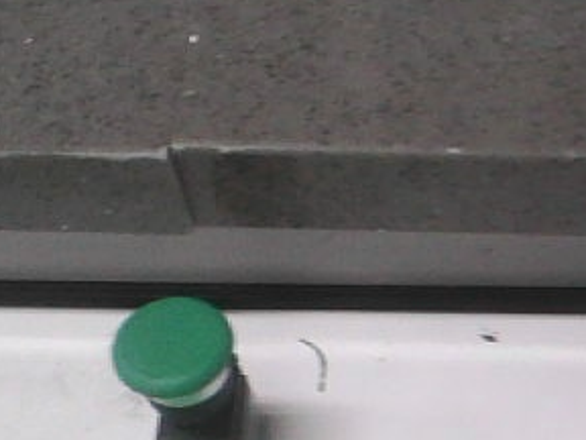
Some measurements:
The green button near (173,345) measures 3.7 centimetres across.
